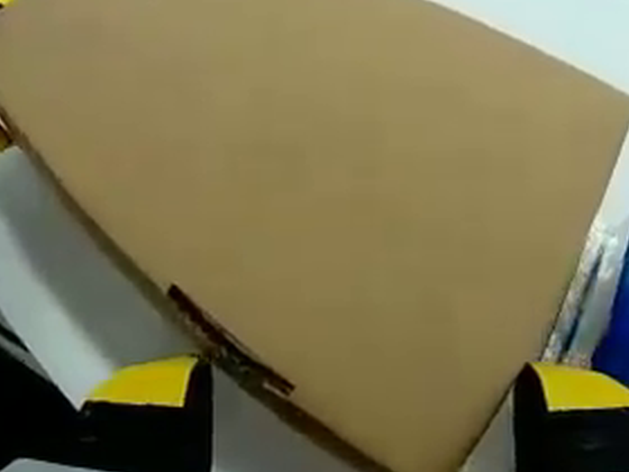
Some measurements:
- Which has the larger depth value, pixel 34,115 or pixel 526,401?
- pixel 34,115
- Next: pixel 279,77 or pixel 549,279, which is closer to the camera?
- pixel 549,279
- Depth reading at pixel 383,207?
- 12.3 cm
- how much further back is pixel 344,93 compared to pixel 450,416
- 4.7 cm
